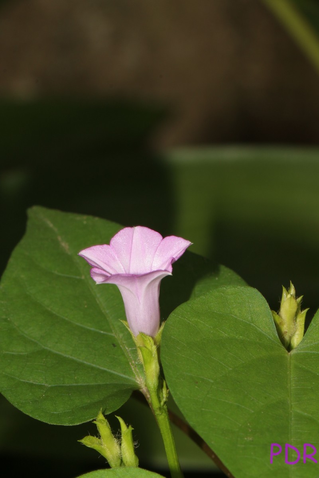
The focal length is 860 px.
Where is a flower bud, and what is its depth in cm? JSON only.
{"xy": [290, 318], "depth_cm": 13.9}
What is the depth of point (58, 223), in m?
0.17
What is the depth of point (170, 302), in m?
0.15
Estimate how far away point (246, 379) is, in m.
0.13
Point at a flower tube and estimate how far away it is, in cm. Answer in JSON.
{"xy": [136, 271], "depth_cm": 14.8}
